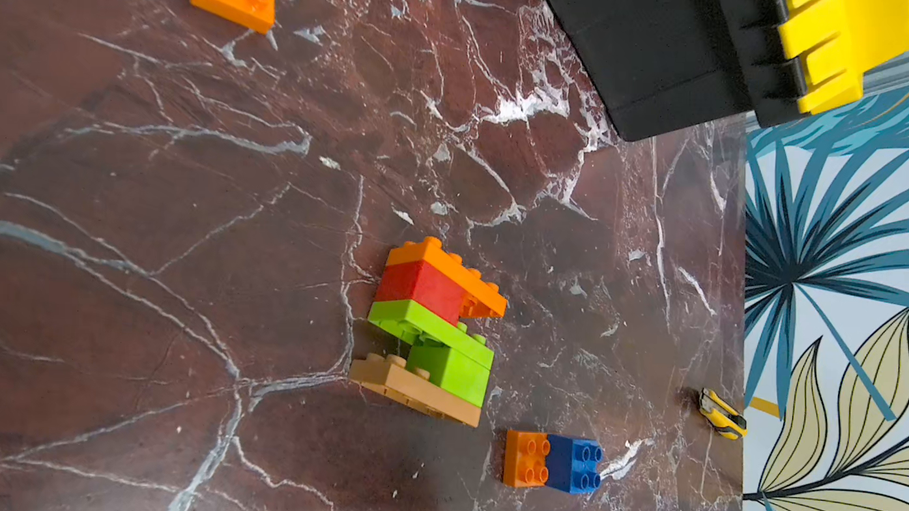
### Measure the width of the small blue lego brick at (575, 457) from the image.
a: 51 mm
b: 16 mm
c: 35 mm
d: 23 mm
c

